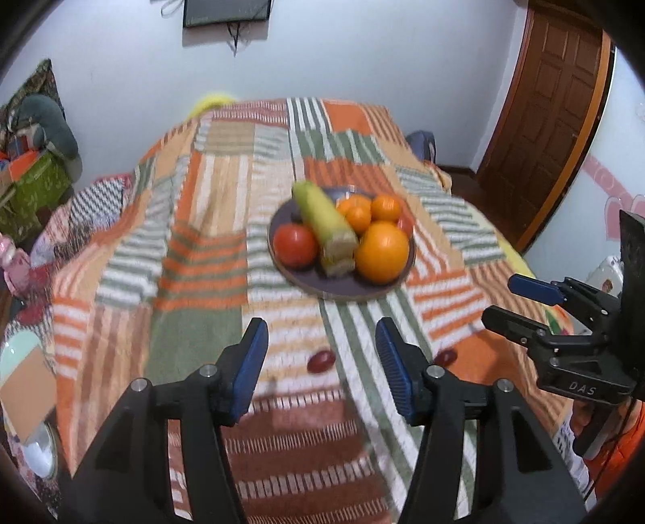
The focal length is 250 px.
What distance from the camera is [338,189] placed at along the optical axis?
375mm

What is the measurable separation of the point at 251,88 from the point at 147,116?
1.869 ft

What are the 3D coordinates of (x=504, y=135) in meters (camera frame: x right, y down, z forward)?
(1.527, -1.052, 1.468)

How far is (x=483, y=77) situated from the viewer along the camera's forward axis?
122.4cm

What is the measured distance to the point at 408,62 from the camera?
1082mm

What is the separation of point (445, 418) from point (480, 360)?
23.3 cm

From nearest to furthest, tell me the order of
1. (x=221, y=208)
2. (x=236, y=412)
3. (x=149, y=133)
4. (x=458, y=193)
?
1. (x=236, y=412)
2. (x=221, y=208)
3. (x=149, y=133)
4. (x=458, y=193)

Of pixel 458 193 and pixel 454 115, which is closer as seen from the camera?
pixel 454 115

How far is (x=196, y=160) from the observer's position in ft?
1.21

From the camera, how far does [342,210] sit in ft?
1.00

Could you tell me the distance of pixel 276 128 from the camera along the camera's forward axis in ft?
1.59

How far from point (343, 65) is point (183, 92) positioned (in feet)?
2.79

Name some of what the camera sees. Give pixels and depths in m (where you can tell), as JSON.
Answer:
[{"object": "yellow-green corn cob", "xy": [324, 219], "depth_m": 0.253}, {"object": "wooden door", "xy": [548, 108]}, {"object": "dark purple plate", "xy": [343, 288], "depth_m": 0.275}, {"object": "striped patchwork blanket", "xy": [201, 250], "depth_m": 0.298}]

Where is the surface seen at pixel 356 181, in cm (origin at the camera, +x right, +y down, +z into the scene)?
(6.2, -14.4, 43.8)

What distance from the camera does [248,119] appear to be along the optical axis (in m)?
0.46

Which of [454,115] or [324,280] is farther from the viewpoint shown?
[454,115]

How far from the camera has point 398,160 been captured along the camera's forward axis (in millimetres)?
524

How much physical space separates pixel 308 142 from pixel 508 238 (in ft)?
5.75
